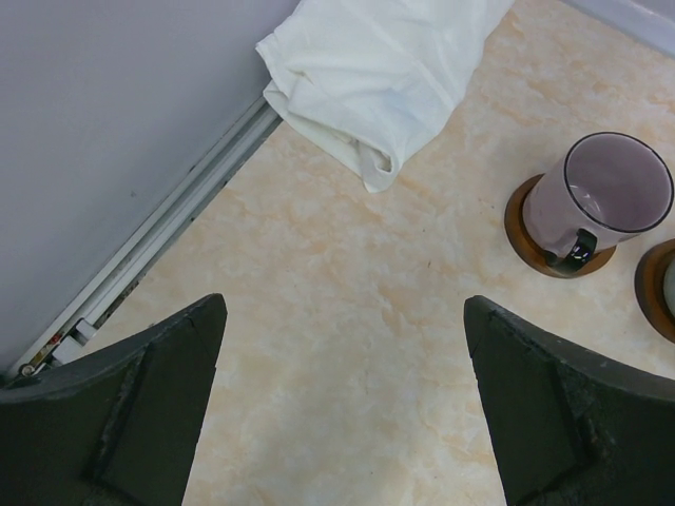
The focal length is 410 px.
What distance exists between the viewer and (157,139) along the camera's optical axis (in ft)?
1.276

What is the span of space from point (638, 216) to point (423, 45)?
26.7cm

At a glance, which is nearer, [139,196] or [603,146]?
[603,146]

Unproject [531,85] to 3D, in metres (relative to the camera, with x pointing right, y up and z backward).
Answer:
(0.213, 0.190, -0.462)

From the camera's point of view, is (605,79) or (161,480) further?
(605,79)

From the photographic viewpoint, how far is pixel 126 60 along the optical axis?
310mm

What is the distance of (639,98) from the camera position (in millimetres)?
463

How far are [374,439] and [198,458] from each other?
5.77 inches

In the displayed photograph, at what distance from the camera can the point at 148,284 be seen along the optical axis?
0.377 meters

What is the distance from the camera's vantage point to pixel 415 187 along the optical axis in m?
0.418

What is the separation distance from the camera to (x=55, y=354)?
371 mm

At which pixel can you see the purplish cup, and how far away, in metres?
(601,195), 0.389 metres

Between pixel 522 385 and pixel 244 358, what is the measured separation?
29.8 centimetres

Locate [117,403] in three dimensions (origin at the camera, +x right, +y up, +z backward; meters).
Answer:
(-0.045, -0.030, -0.081)

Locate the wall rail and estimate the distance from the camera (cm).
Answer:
(158,227), 41.2 cm

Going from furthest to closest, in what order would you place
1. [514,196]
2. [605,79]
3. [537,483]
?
1. [605,79]
2. [514,196]
3. [537,483]

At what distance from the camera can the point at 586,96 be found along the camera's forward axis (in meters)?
0.461

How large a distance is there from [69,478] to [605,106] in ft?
1.823

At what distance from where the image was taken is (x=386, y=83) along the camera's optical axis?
1.394 ft
